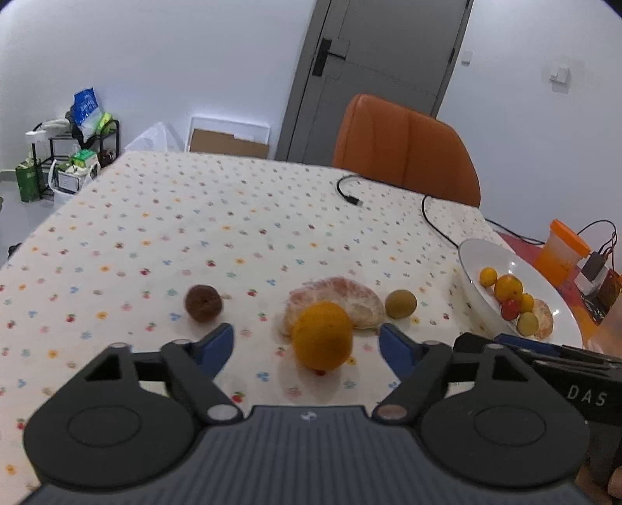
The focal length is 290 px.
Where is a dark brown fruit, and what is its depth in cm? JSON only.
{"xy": [204, 302], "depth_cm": 17.4}
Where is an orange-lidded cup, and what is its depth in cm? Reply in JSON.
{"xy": [554, 251], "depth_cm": 38.1}
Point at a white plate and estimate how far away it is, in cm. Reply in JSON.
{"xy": [476, 253], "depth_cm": 31.6}
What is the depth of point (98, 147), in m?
1.23
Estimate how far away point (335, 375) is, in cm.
17.6
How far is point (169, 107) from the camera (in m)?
1.31
